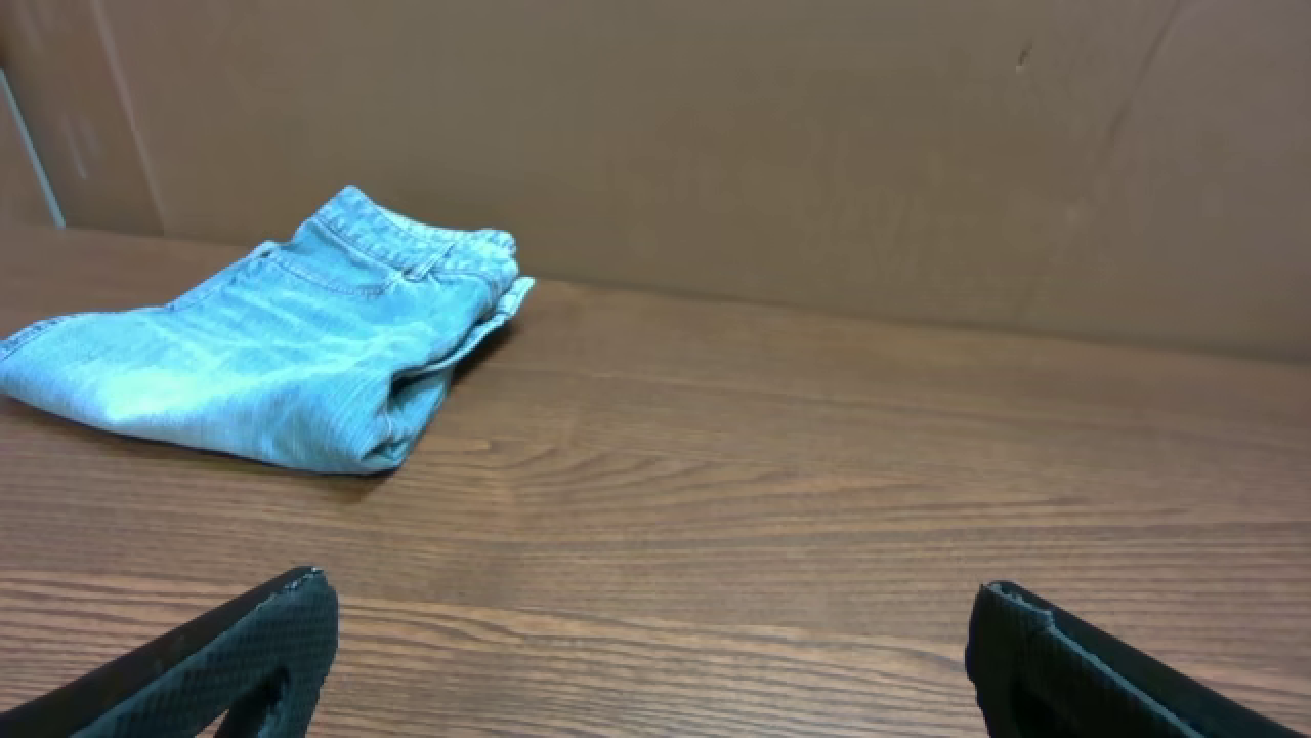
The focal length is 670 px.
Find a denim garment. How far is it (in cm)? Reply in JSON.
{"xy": [283, 370], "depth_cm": 37.7}
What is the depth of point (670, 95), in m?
0.527
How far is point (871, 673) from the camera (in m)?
0.290
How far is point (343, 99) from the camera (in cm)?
53.7
